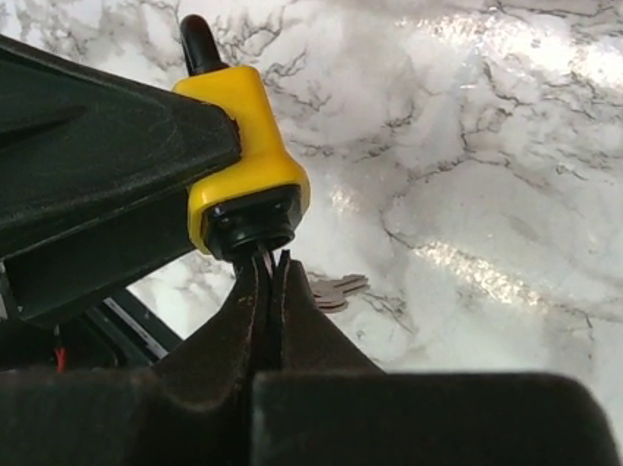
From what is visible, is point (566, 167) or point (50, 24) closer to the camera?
point (566, 167)

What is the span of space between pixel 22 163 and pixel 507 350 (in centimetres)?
23.4

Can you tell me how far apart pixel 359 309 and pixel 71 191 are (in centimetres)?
22.8

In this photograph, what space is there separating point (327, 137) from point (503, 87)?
0.101m

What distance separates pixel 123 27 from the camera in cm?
42.3

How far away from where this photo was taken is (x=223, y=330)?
99 mm

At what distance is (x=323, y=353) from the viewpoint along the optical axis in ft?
0.290

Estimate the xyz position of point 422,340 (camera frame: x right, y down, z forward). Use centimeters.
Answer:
(5.8, 5.6, 30.6)

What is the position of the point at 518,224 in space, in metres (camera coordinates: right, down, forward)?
(0.097, -0.004, 0.271)

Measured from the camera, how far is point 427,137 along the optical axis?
292 mm

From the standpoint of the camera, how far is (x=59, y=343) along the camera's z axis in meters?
0.492

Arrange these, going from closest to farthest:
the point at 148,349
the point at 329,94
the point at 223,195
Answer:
the point at 223,195, the point at 329,94, the point at 148,349

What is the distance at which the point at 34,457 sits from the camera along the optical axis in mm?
32

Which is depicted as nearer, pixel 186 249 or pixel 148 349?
pixel 186 249

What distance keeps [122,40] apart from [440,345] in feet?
1.044

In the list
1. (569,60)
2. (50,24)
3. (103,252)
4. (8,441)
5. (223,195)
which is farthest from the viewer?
(50,24)

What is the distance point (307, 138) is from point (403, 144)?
0.062m

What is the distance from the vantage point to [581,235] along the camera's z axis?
25.6 cm

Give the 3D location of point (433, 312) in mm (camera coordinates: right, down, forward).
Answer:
(63, 41, 301)

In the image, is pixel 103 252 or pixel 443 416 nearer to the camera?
pixel 443 416

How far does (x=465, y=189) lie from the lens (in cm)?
28.4

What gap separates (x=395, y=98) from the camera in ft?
0.986

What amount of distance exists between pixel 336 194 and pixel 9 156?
22.1 cm
